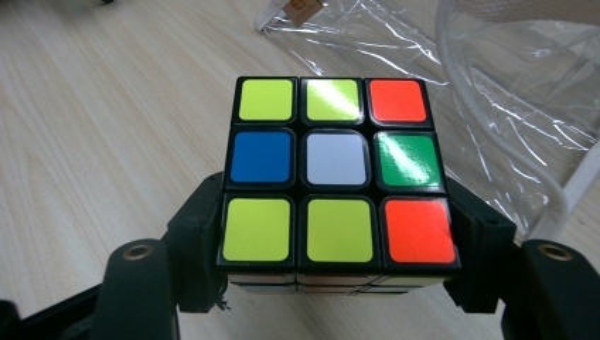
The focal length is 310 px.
Find a scrambled puzzle cube and give the pixel.
Answer:
(338,173)
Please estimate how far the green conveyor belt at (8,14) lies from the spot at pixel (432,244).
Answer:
This photo doesn't show any green conveyor belt.
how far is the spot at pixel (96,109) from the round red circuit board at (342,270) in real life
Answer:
No round red circuit board in view, so I can't say.
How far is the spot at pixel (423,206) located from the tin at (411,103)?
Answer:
I can't answer that: there isn't a tin in the photo.
